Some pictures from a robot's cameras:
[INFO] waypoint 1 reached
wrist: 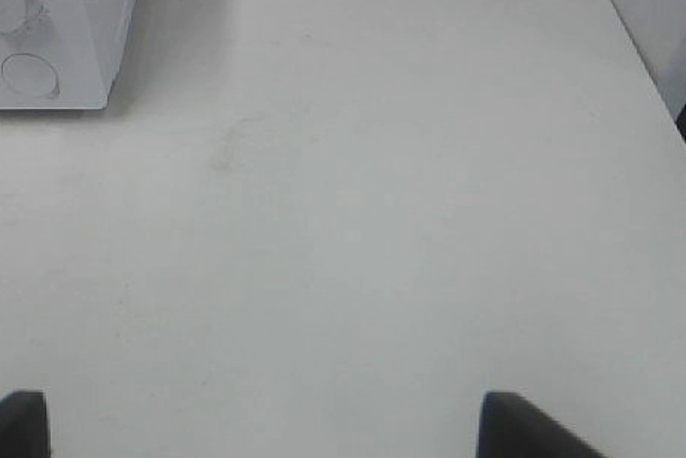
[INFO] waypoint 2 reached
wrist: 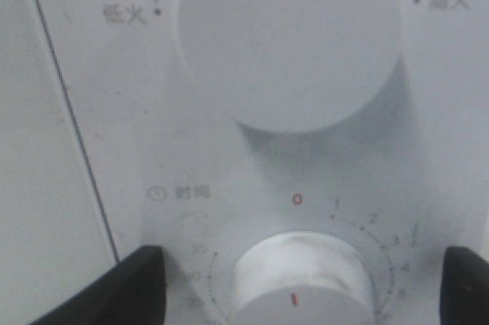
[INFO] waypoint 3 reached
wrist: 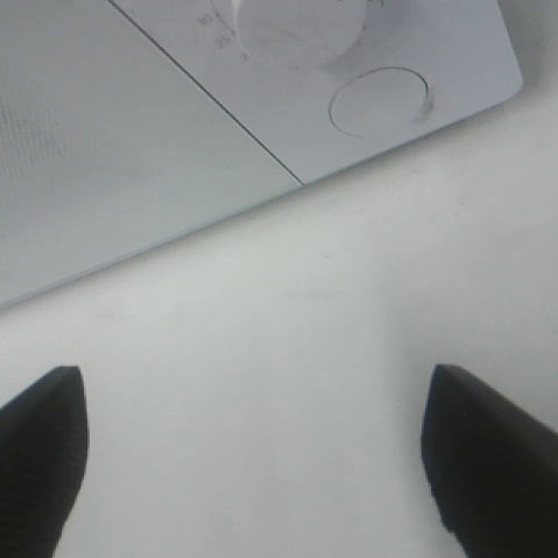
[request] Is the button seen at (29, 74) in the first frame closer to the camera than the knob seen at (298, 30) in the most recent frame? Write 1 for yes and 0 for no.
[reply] 0
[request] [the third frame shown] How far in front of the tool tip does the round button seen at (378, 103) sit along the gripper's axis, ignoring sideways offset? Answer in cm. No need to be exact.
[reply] approx. 11 centimetres
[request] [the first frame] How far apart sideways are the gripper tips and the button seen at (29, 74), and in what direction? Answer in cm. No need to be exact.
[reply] 15 centimetres left
